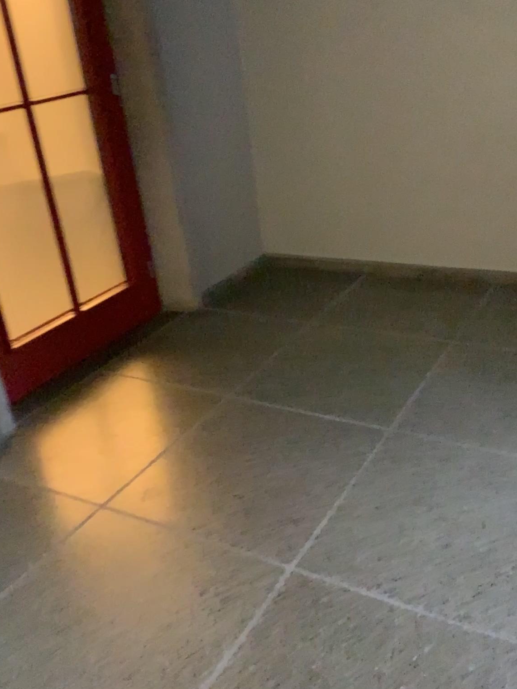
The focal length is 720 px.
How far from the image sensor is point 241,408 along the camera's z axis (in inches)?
106

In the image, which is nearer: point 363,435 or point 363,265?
point 363,435

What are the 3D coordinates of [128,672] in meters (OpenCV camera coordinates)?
(-0.30, 0.76, 1.66)

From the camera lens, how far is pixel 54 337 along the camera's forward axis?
10.2 feet

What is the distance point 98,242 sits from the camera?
129 inches

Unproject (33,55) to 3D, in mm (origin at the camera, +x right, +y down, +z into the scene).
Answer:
(-871, -1122, 2790)

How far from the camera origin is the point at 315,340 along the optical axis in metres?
3.17

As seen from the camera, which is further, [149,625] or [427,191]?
[427,191]

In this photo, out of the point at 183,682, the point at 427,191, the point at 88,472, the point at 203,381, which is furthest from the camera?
the point at 427,191

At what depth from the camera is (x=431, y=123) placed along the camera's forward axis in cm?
334

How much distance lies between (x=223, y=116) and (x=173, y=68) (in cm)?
48

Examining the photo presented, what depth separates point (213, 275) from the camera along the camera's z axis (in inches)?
151

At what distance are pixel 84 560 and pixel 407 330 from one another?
1.75 meters

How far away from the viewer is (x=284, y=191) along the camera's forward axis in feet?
12.8

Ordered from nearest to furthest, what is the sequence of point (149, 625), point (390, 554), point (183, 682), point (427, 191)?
point (183, 682), point (149, 625), point (390, 554), point (427, 191)

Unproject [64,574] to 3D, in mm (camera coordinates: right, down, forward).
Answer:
(-531, 630, 1979)

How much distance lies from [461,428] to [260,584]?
0.94 metres

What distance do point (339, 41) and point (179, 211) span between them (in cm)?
111

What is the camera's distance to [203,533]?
2.07 metres

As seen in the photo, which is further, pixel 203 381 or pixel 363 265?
pixel 363 265

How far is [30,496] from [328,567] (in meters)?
1.02

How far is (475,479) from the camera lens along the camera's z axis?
216 centimetres

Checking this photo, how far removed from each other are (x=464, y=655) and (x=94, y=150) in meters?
2.49
